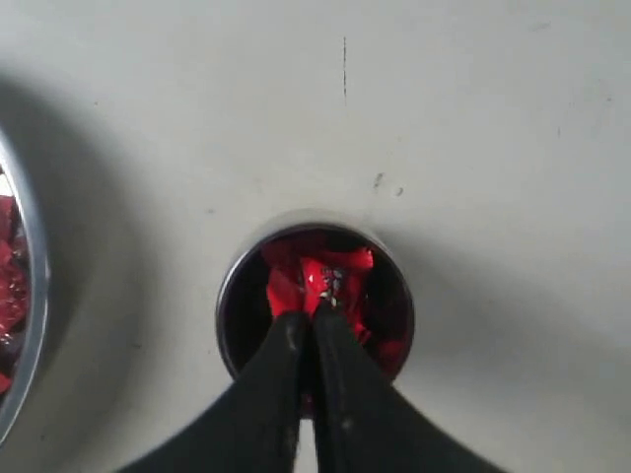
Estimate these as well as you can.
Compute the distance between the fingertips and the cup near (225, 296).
Approximately 5.1cm
